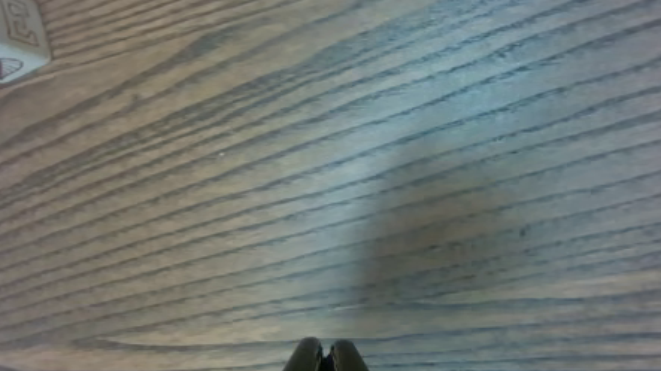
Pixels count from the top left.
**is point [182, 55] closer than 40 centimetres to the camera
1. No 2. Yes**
2.

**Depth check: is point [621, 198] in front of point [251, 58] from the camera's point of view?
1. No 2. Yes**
2.

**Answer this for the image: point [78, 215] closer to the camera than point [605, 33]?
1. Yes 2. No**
2.

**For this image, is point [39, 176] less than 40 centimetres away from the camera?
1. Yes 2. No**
1.

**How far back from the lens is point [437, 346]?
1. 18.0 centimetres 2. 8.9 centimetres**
1.

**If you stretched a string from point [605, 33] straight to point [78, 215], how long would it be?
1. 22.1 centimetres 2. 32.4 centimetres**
1.

